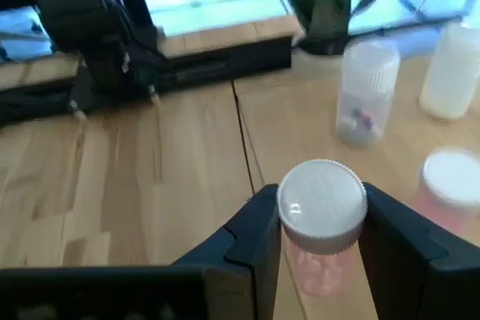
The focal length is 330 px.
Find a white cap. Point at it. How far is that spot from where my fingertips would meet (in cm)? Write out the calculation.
Where the fingertips would meet: pixel (320, 197), depth ≈ 10.9 cm
White cap: pixel (321, 192), depth ≈ 9.2 cm
Ahead = object depth − fingertip depth = 9.2 − 10.9 = -1.7 cm
Right of the fingertips ≈ -0.1 cm
Down from the fingertips ≈ -0.4 cm
Distance = √(ahead² + right² + down²) = √((-1.7)² + (-0.1)² + (-0.4)²) = 1.7 cm
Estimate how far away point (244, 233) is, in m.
0.071
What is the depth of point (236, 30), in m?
0.628
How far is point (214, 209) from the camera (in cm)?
36.3
